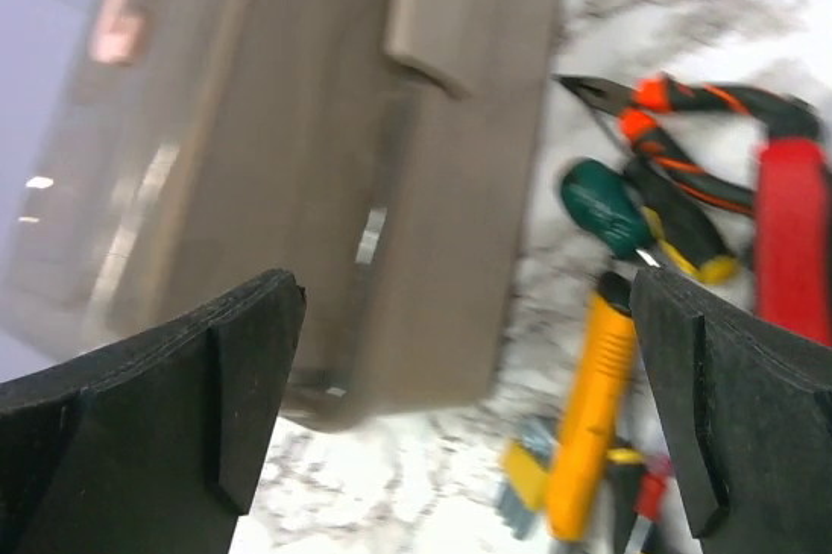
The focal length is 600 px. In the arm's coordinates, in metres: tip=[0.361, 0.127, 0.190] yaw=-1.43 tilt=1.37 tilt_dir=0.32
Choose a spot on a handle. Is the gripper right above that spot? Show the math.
Handle: pixel (119, 26)
Where the gripper would land: (726, 366)
Gap right in the picture ≈ -0.190 m
Gap up in the picture ≈ 0.160 m
Picture right, in the arm's axes = (cos(yaw), sin(yaw)) = (cos(-1.43), sin(-1.43)) = (0.140, -0.990)
Picture up, in the arm's axes = (-sin(yaw), cos(yaw)) = (0.990, 0.140)
Move = gap right × picture right + gap up × picture up = -0.190 × (0.140, -0.990) + 0.160 × (0.990, 0.140) = (0.132, 0.210) m
Target = tip + move = (0.361, 0.127) + (0.132, 0.210) = (0.493, 0.337) m
Length of the move = √(0.132² + 0.210²) = 0.248 m
Lined up (within 0.02 m)? 0.248 ≥ 0.02, so no
